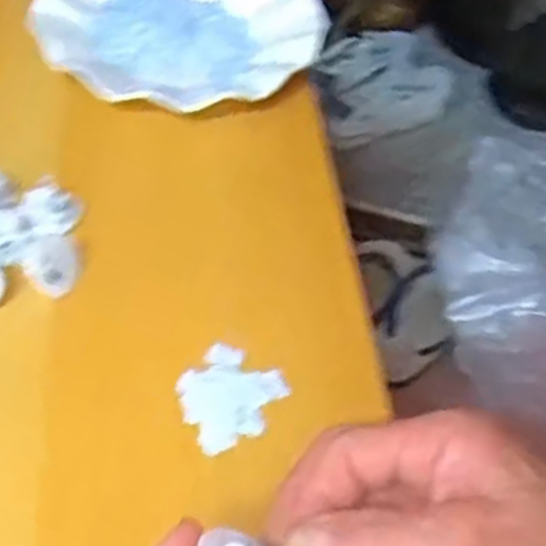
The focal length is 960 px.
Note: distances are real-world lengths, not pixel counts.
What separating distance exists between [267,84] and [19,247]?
0.198 m

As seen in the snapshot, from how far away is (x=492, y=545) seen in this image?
298 mm

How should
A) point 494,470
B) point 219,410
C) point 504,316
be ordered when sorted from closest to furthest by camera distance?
point 494,470 < point 219,410 < point 504,316

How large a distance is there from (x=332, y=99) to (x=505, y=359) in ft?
1.448

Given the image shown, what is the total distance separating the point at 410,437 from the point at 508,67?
120.6 cm

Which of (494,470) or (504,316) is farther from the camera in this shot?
(504,316)

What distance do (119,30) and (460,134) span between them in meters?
0.854

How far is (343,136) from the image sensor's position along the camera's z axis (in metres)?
1.329

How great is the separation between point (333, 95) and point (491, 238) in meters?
0.302

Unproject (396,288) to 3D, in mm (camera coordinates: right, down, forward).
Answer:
(163, 20, 1270)

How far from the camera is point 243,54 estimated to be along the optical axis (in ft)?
2.099

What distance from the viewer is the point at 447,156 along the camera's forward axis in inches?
53.63

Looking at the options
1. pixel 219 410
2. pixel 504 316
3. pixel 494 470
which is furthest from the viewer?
pixel 504 316

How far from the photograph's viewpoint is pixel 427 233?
1310 mm

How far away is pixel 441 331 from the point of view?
1.133 meters

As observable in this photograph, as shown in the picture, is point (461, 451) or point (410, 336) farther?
point (410, 336)

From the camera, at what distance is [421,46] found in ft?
4.741

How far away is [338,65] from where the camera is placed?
4.557 feet

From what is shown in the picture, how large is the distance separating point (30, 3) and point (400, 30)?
0.978 m

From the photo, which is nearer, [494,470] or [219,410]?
[494,470]

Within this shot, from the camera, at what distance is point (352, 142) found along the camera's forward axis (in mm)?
1324

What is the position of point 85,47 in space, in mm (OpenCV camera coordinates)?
(-123, -148, 620)

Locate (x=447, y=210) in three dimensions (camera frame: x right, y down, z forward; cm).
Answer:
(23.3, -8.4, 127.7)
